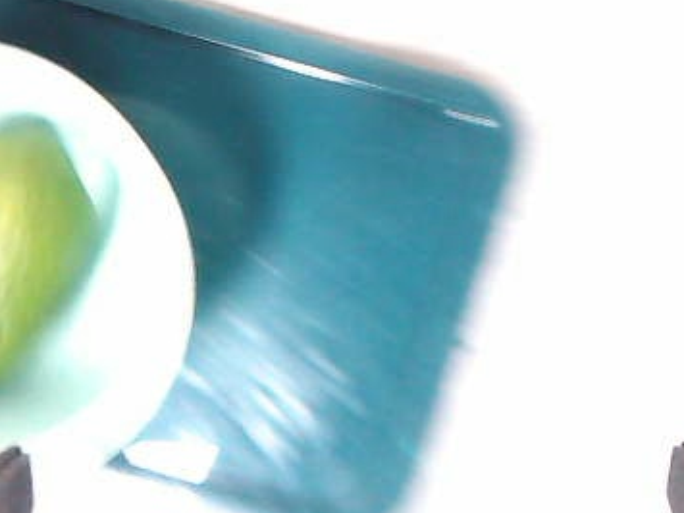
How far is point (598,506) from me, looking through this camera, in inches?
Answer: 11.6 inches
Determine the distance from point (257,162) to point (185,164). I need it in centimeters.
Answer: 2.3 centimeters
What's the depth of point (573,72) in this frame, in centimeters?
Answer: 27.8 centimeters
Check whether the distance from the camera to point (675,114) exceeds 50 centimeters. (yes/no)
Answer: No
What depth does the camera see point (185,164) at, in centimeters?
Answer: 28.3 centimeters
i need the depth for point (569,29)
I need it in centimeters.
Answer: 27.6 centimeters
